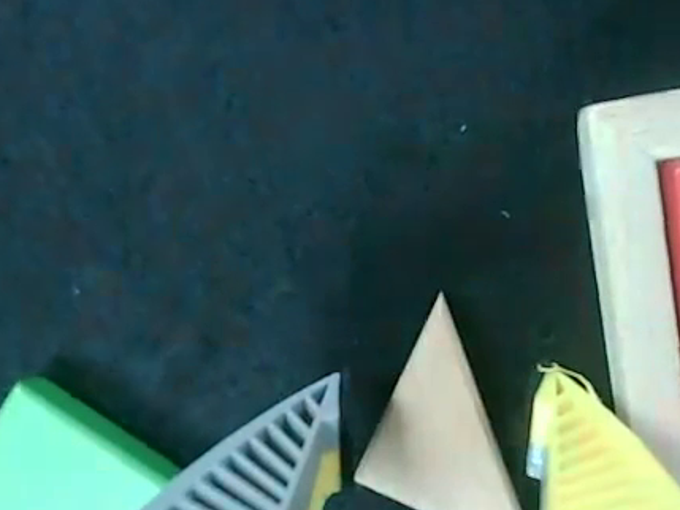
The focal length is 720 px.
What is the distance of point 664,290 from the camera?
0.112 m

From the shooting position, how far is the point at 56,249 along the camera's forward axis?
130 mm

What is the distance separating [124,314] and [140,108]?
1.41 inches

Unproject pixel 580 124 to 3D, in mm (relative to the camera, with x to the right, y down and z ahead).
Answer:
(39, -21, 115)

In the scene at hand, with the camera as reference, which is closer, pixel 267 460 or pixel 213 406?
pixel 267 460

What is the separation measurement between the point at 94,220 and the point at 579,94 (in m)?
0.085

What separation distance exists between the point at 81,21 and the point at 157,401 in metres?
0.067

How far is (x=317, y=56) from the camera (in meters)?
0.122

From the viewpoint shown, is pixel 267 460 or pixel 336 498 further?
pixel 336 498

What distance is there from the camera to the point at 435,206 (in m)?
0.122

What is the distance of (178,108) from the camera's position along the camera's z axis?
126 millimetres

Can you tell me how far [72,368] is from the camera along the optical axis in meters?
0.132

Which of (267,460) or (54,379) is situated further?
(54,379)

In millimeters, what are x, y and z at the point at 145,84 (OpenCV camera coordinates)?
(-33, -29, 127)

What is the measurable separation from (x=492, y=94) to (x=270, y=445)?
0.218ft

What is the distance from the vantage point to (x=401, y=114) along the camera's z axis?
4.76 inches

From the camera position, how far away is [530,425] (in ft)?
0.402

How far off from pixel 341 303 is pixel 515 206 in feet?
0.112

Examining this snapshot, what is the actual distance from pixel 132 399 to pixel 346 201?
5.2cm

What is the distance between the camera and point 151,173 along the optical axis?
0.417 feet

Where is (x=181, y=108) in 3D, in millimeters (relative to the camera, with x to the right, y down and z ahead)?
(-27, -25, 126)
